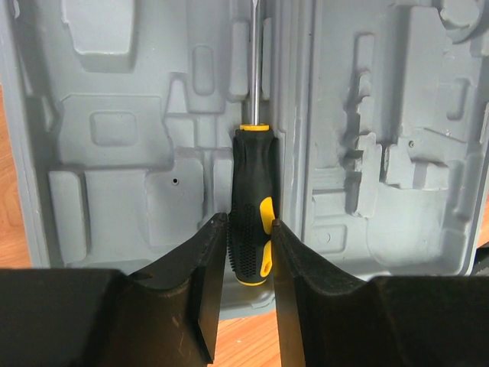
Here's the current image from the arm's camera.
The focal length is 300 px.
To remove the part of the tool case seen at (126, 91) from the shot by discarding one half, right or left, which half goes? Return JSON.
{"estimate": "left"}
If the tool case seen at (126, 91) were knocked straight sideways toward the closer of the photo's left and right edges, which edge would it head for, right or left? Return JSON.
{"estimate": "left"}
